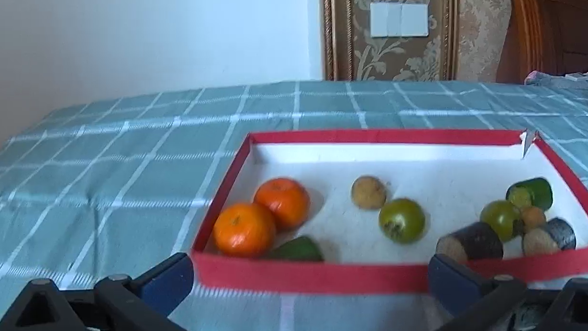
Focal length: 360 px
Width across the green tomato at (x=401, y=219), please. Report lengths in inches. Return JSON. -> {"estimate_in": 1.4}
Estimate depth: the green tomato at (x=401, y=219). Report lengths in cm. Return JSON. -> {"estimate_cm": 24.6}
